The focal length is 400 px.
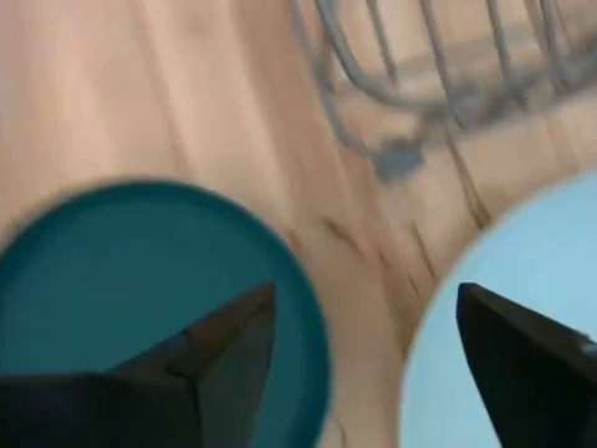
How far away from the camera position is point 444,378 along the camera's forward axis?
8.60 inches

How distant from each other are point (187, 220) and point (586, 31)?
0.263m

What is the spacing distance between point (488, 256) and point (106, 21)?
0.887 feet

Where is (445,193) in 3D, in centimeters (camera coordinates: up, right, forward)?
(1.8, 8.8, 23.3)

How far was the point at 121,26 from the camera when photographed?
0.256 meters

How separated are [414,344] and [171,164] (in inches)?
6.94

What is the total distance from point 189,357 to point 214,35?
0.233 metres

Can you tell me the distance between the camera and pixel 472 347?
3.60 inches

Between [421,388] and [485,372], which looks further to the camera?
[421,388]

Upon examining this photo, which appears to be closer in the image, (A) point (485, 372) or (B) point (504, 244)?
(A) point (485, 372)

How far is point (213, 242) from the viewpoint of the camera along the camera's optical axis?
0.783 feet

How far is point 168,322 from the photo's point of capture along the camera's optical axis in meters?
0.244

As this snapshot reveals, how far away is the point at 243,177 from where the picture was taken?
24.6 centimetres

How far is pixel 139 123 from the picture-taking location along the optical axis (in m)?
0.253

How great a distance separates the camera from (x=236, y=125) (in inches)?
9.72

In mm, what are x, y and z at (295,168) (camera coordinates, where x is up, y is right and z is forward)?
(33, -1, 242)

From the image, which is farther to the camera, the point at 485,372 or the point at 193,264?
the point at 193,264
